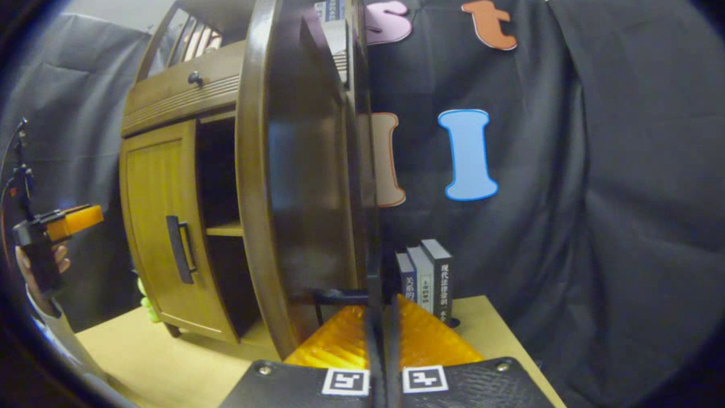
the spot at (558,305) z-depth: 72.5cm
deeper of the spot at (559,333) and the handle at (178,248): the spot at (559,333)
sensor-to-spot at (396,191) distance: 74.7cm
Euclidean the handle at (178,248)–the spot at (380,38): 85.9cm
